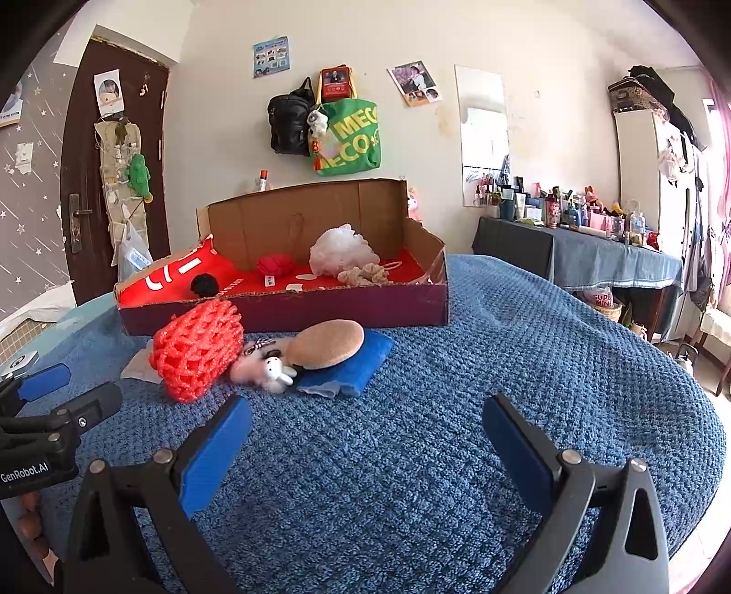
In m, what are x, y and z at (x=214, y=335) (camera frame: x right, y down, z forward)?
(-0.097, 0.011, 0.161)

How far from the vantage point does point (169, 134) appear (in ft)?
3.641

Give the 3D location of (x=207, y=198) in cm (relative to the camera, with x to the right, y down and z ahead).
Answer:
(-89.9, -67.7, 130.1)

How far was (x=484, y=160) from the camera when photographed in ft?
4.123

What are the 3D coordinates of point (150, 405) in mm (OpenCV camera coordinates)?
(-152, 62, 146)

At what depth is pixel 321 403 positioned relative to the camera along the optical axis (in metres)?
0.159

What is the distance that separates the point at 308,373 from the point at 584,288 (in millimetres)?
1107

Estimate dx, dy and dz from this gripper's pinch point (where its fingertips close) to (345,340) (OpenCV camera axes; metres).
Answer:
(-0.014, -0.022, 0.049)

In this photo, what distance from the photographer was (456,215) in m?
1.386

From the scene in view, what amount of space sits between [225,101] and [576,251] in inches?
72.95

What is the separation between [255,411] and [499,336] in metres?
0.189

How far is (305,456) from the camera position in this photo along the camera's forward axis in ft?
0.392

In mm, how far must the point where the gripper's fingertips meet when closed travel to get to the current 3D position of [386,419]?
24

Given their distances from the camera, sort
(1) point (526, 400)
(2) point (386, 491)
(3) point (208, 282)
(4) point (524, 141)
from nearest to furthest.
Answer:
1. (2) point (386, 491)
2. (1) point (526, 400)
3. (3) point (208, 282)
4. (4) point (524, 141)

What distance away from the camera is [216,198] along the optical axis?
130.6 cm

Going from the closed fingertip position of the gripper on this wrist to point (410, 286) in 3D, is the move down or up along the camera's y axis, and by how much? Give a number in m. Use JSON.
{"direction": "up", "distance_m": 0.060}

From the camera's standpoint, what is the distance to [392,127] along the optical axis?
1193 millimetres

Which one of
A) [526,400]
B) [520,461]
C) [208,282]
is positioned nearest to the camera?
[520,461]

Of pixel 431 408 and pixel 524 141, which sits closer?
pixel 431 408

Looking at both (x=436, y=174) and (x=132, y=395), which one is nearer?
(x=132, y=395)

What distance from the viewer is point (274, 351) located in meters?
0.202

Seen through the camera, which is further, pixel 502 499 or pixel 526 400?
pixel 526 400

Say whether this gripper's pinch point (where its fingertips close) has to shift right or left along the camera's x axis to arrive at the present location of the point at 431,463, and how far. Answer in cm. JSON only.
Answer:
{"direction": "right", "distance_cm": 2.9}

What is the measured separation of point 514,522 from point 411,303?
0.576 ft

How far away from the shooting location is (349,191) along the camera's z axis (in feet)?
1.399

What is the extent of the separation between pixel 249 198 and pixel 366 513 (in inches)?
19.00

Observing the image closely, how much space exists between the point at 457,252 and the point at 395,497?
1.520 m
